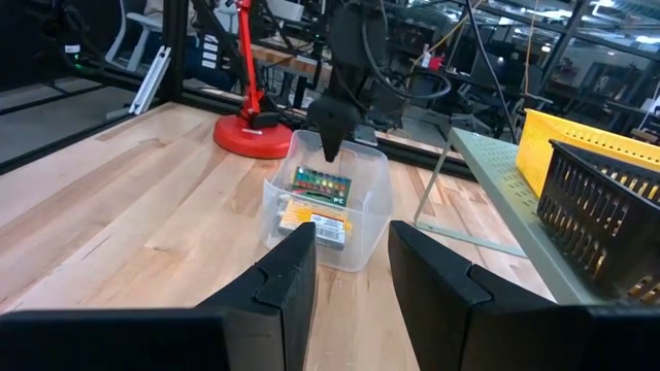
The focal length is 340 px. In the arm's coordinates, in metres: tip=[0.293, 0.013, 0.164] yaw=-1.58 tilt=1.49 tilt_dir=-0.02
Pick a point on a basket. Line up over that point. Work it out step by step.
Basket: pixel (599, 204)
Spot straight below the gripper: below the image
Gap right in the image ~ 0.129 m
Gap up in the image ~ 0.058 m
Image right, in the arm's axes = (cos(yaw), sin(yaw)) = (cos(-1.58), sin(-1.58)) = (-0.009, -1.000)
Image up, in the arm's axes = (-sin(yaw), cos(yaw)) = (1.000, -0.009)
Move = gap right * image right + gap up * image up = 0.129 * (-0.009, -1.000) + 0.058 * (1.000, -0.009) = (0.057, -0.130) m
New position = tip + move = (0.293, 0.013) + (0.057, -0.130) = (0.350, -0.117) m
Distance to move = sqrt(0.057**2 + (-0.130)**2) = 0.142 m
Lined up already (within 0.02 m)? 0.142 >= 0.02, so no
